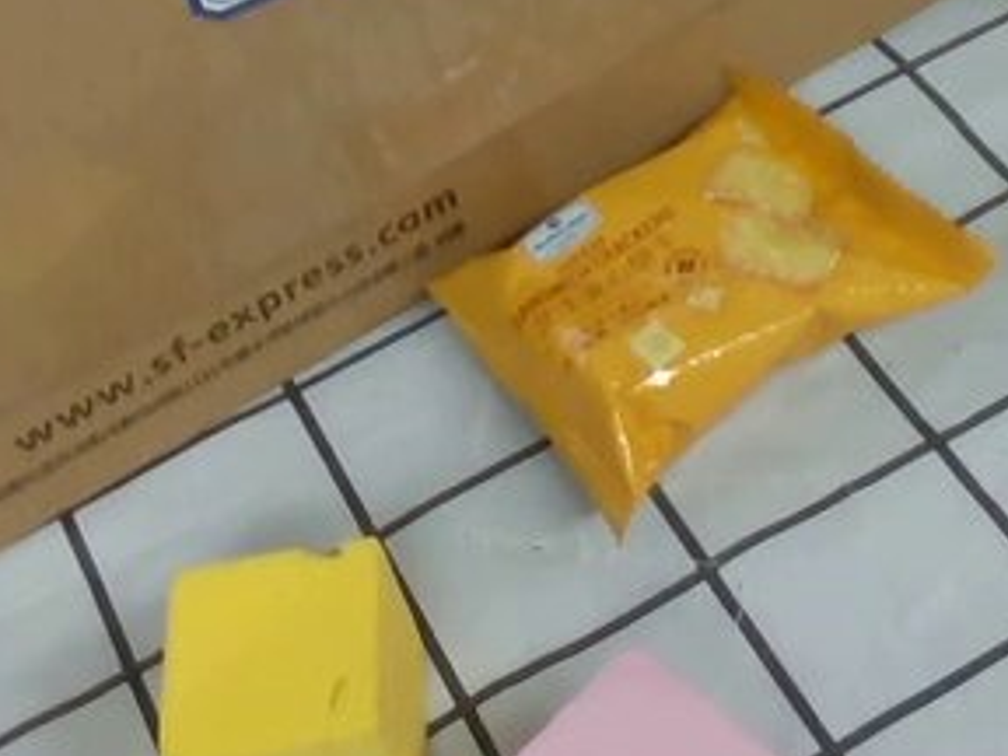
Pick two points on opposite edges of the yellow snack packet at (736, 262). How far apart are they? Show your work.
Actual span ≈ 8.0 cm
Edge pixels: (527, 409), (877, 164)
Apparent span = √((877 - 527)² + (409 - 164)²) = 427 px
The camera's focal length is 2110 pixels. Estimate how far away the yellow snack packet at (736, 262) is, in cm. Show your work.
Distance from the camera = focal length · actual span / apparent span = 2110 · 8.0 / 427 = 39.5 cm
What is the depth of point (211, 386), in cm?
39.8
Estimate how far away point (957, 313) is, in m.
0.395
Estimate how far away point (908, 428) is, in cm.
38.0
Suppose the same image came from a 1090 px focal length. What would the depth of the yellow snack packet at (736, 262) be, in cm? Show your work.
Distance from the camera = focal length · actual span / apparent span = 1090 · 8.0 / 427 = 20.4 cm
